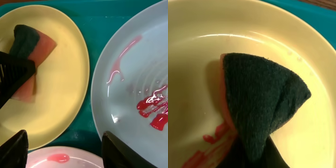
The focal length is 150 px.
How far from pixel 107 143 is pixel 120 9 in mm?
155

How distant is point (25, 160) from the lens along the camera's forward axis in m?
0.088

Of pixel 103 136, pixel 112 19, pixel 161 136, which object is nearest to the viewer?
pixel 103 136

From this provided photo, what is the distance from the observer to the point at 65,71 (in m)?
0.189

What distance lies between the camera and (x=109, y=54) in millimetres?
166

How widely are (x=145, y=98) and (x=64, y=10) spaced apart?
147 mm

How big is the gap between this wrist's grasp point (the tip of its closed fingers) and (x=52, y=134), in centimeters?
8.1

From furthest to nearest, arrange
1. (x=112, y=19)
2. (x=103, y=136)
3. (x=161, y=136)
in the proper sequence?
(x=112, y=19) > (x=161, y=136) > (x=103, y=136)

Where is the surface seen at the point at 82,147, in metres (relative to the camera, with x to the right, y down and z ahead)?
(-0.002, 0.071, 0.170)

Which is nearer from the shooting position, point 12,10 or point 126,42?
point 126,42

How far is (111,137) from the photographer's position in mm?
83

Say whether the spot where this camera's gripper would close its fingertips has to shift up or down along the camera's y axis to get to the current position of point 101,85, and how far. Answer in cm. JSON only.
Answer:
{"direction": "up", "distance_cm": 3.3}

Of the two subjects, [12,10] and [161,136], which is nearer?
[161,136]

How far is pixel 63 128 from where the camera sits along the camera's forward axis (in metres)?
0.163

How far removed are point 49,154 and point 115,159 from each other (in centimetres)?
11.8

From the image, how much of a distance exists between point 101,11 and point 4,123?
0.638ft

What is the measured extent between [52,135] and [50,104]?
3.9 centimetres

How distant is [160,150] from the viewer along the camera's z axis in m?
0.152

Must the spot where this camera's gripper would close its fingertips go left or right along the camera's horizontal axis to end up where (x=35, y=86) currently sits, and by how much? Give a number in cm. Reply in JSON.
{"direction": "left", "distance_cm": 5.3}

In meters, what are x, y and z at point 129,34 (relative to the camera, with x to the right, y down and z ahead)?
(0.047, -0.053, 0.167)

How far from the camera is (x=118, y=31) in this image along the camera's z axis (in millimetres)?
161

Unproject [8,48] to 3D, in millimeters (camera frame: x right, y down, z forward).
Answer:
(-114, -54, 216)

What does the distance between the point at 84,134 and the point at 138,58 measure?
0.330 feet

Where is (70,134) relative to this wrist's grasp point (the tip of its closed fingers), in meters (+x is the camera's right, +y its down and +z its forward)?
(-0.003, 0.024, 0.082)

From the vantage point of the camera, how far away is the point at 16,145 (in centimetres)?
7.0

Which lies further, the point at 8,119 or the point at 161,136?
the point at 8,119

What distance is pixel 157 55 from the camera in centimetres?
16.6
